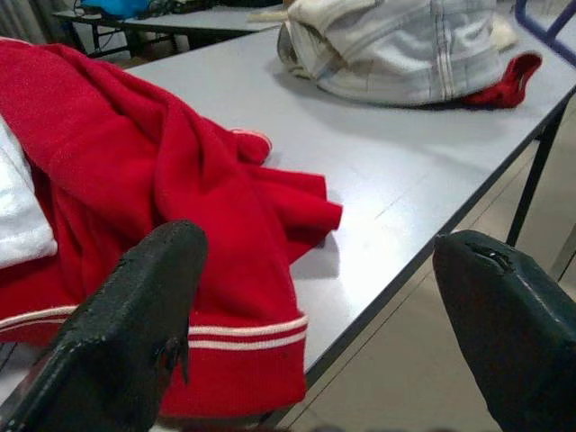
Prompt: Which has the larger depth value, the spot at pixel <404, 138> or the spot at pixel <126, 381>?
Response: The spot at pixel <404, 138> is deeper.

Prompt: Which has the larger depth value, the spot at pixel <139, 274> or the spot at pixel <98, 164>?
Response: The spot at pixel <98, 164> is deeper.

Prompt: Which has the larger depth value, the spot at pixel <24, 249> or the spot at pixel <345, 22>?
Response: The spot at pixel <345, 22> is deeper.

